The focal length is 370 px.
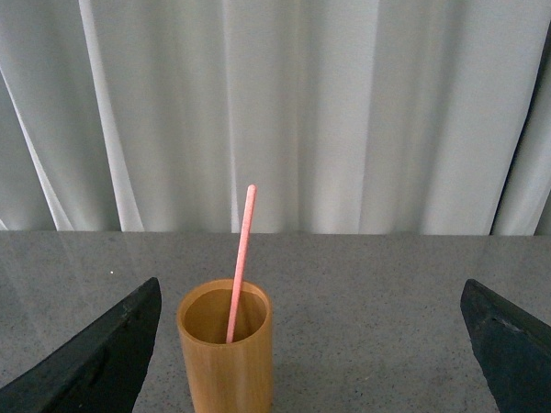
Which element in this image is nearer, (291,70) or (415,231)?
(291,70)

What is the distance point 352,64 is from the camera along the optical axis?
1.618ft

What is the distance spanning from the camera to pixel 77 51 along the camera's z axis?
533 mm

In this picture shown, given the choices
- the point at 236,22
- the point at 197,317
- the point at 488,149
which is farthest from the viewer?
the point at 488,149

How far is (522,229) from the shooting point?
2.062ft

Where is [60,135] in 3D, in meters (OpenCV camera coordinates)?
(-0.337, -0.111, 0.567)

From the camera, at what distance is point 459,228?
63.7 centimetres

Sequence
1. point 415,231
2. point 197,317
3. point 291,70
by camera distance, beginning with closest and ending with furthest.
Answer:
point 197,317
point 291,70
point 415,231

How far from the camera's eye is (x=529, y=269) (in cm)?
55.5

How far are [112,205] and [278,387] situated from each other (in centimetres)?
45.8

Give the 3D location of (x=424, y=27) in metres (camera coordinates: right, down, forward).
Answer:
(0.199, -0.239, 0.485)

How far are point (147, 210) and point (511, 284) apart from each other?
0.586m

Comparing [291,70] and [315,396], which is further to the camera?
[291,70]

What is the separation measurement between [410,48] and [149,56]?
36.0cm

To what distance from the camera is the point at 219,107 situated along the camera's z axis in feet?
1.861

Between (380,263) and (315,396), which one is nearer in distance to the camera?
(315,396)

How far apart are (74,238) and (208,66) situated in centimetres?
38.1

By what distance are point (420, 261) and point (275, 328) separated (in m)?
0.264

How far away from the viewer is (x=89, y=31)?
18.22 inches

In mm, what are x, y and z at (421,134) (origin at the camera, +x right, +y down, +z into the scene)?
(228, -113, 571)

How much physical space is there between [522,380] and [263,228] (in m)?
0.577

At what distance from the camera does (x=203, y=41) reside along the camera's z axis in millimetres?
519

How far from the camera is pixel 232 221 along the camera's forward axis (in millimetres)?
652
